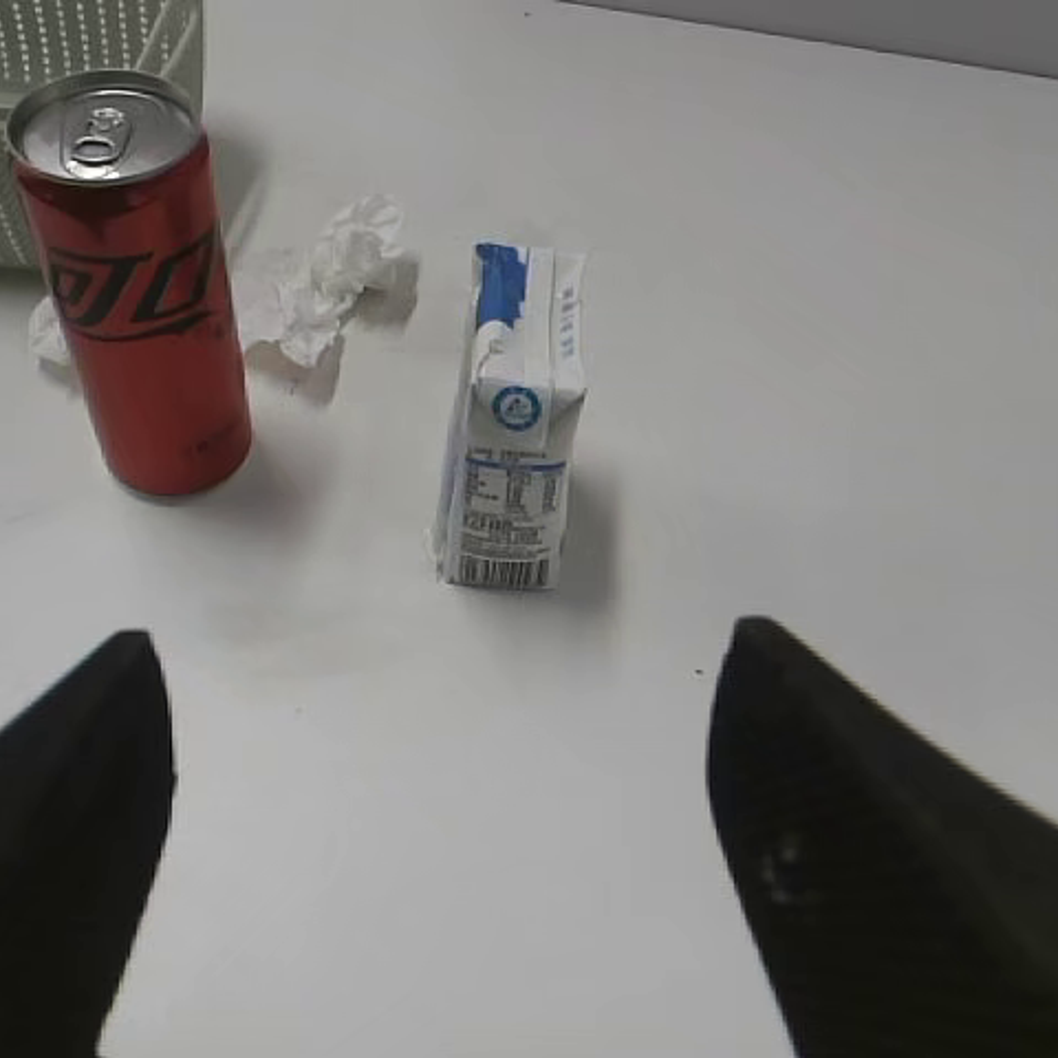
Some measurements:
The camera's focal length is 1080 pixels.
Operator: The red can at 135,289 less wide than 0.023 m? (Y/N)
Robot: N
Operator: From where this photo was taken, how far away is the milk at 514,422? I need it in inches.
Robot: 12.2
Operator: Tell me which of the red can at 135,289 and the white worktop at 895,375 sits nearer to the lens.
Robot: red can
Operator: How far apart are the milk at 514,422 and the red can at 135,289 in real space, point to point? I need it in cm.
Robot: 11.7
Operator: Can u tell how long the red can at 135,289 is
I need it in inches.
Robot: 5.6
